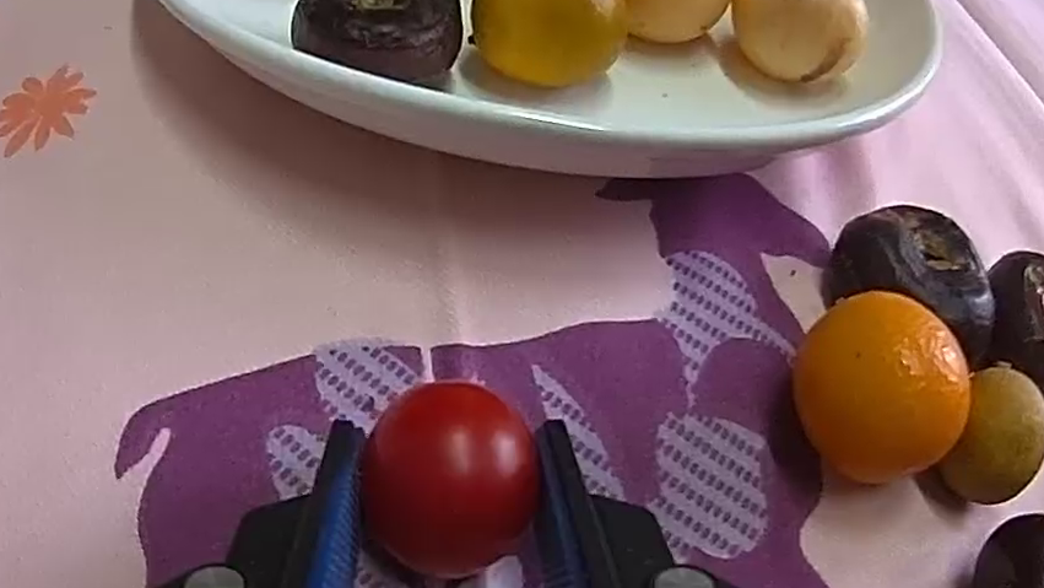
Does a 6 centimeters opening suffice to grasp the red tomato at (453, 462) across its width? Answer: yep
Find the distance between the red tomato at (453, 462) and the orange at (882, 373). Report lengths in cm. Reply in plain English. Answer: Between the red tomato at (453, 462) and the orange at (882, 373), the distance is 7.7 centimeters.
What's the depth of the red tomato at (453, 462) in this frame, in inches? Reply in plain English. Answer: From the lens, the red tomato at (453, 462) is about 4.2 inches away.
